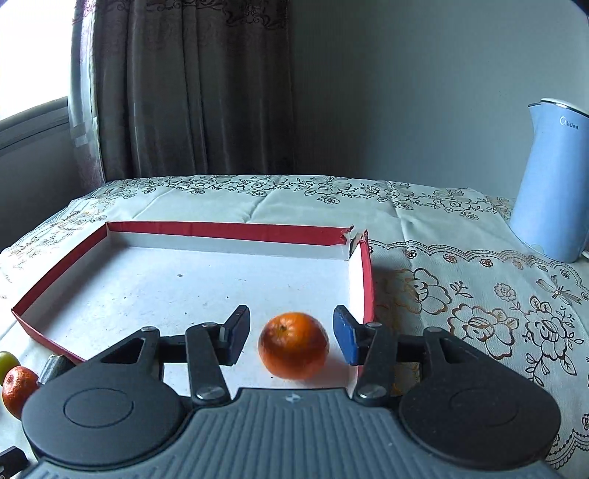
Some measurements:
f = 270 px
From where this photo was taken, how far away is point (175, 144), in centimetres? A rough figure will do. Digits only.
77
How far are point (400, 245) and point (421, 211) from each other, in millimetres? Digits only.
124
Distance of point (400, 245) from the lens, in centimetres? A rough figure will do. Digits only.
31
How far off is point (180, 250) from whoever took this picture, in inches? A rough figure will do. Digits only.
12
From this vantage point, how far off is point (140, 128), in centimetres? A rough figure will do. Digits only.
63
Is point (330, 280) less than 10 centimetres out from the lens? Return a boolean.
False
